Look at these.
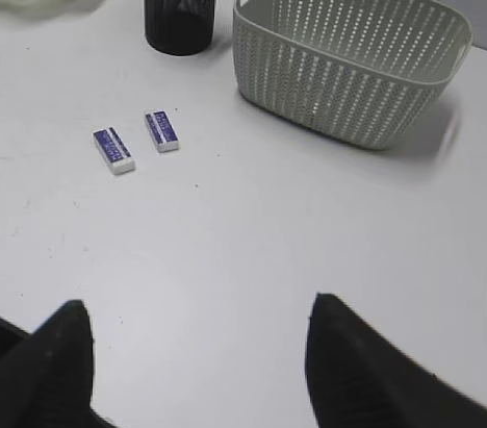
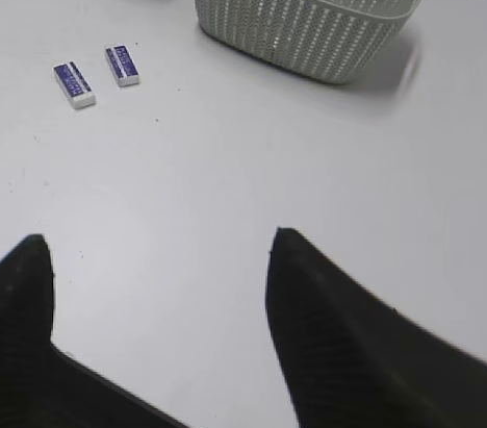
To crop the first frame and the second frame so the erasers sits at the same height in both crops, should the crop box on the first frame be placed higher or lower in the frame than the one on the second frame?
lower
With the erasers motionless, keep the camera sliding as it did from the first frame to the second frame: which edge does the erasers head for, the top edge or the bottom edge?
the top edge
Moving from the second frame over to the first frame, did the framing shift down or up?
up
